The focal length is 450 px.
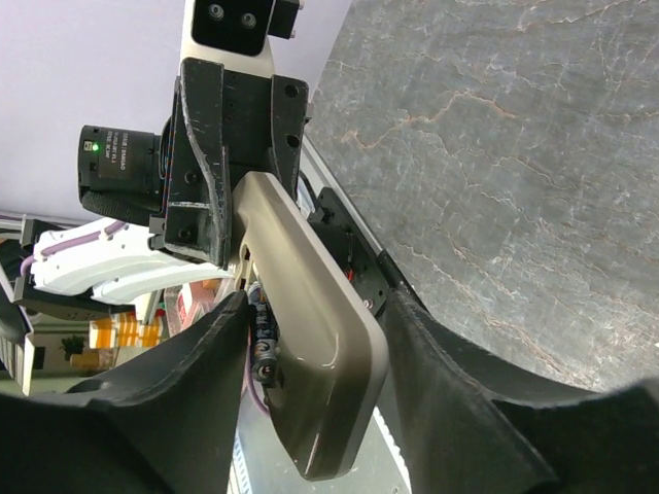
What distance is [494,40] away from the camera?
0.394 meters

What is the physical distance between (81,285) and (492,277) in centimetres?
40.6

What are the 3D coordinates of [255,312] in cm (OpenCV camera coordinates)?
(-2.4, 2.1, 14.2)

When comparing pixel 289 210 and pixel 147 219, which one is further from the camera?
pixel 147 219

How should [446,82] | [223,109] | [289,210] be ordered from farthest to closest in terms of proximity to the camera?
1. [446,82]
2. [223,109]
3. [289,210]

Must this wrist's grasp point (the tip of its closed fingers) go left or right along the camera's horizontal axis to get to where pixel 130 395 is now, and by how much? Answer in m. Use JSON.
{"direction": "left", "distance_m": 0.025}

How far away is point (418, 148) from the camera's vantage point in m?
0.462

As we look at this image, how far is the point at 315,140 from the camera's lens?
646mm

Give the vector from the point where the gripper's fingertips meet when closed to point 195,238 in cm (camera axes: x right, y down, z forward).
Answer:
(-6.6, -2.2, 8.3)

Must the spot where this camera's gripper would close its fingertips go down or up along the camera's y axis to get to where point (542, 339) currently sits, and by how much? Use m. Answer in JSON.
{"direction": "down", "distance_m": 0.050}

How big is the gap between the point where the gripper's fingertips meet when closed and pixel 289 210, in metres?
0.035

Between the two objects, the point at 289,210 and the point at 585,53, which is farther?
the point at 585,53

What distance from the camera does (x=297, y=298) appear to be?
4.77 inches

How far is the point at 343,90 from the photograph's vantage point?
596mm

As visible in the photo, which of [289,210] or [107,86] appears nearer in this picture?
[289,210]

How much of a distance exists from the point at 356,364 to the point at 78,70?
2.119 feet

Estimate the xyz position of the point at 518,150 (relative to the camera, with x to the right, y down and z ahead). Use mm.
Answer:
(153, -78, 362)

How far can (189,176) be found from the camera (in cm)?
23.4

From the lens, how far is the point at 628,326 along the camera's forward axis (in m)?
0.282

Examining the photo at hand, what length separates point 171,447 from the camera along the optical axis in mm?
69

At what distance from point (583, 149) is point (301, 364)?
11.68 inches

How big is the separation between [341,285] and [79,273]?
40.7 cm

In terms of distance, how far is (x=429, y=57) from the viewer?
1.512 ft

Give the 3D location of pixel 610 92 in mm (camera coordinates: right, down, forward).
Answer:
(192, -106, 306)

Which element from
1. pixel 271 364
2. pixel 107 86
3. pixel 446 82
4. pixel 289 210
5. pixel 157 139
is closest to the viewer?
pixel 271 364

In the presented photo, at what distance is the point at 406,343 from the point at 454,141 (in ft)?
1.146

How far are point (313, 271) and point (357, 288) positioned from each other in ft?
1.262
